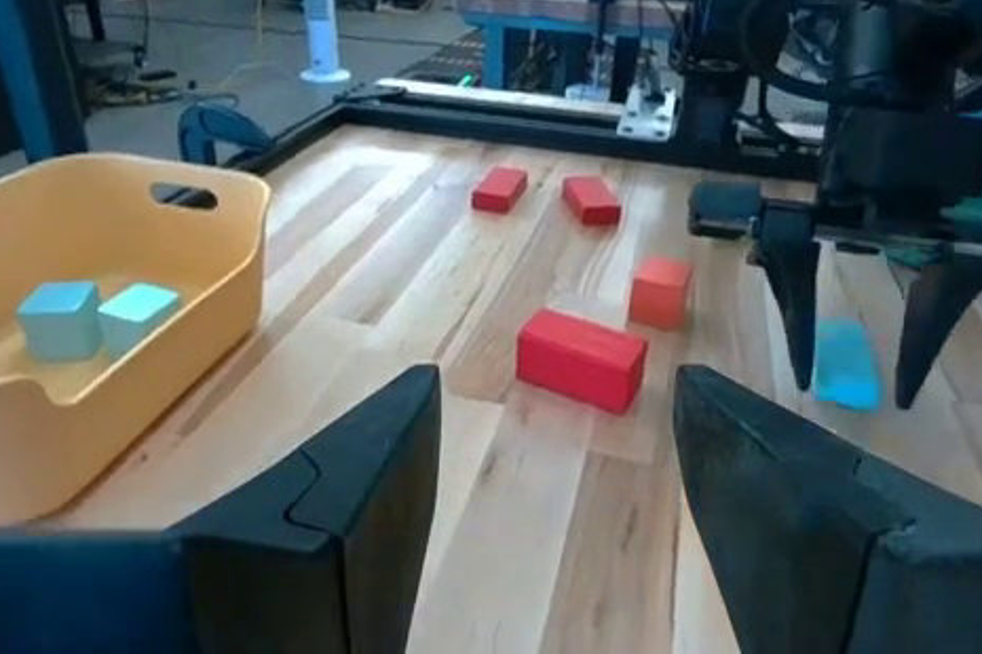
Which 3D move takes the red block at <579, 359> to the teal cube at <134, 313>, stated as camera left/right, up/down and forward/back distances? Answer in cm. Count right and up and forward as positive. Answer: (-22.2, +2.2, +0.8)
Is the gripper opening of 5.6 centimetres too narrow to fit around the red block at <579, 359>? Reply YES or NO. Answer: NO
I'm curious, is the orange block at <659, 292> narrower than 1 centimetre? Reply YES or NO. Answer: NO
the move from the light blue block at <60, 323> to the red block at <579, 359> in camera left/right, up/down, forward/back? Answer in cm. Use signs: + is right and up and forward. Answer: (+26.0, -1.7, -0.9)
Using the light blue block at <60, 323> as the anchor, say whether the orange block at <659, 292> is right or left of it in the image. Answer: right
